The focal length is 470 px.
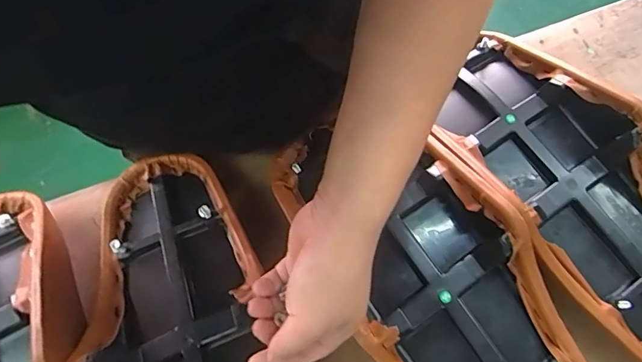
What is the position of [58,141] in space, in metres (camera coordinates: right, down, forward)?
(-0.846, -0.135, 1.634)

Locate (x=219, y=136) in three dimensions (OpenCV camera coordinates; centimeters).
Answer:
(-10.2, -4.7, 49.5)

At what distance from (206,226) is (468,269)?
0.281 m

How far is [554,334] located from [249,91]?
0.375 meters

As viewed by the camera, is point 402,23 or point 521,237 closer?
point 402,23

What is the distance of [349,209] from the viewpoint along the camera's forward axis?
31.5 cm

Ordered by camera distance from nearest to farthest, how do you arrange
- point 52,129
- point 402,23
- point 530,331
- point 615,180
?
point 402,23
point 530,331
point 615,180
point 52,129

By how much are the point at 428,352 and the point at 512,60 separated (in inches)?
13.96

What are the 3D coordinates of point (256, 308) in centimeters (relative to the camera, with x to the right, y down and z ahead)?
(-4.8, 9.7, 37.4)

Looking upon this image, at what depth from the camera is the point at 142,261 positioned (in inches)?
20.90

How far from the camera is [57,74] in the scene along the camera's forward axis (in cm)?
45.1

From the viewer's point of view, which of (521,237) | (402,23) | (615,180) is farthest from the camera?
(615,180)

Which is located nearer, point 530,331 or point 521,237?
point 521,237

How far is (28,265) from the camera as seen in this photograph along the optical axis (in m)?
0.498

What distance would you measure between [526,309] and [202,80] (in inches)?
15.35

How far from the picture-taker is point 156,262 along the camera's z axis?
52.3 centimetres

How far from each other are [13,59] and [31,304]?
0.713 feet

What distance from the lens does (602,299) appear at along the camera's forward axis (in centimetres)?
43.2

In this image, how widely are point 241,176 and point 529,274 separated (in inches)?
13.77

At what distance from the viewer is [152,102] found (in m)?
0.482

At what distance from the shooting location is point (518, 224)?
1.303 ft

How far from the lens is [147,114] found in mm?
485

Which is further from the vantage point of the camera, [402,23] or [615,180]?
[615,180]
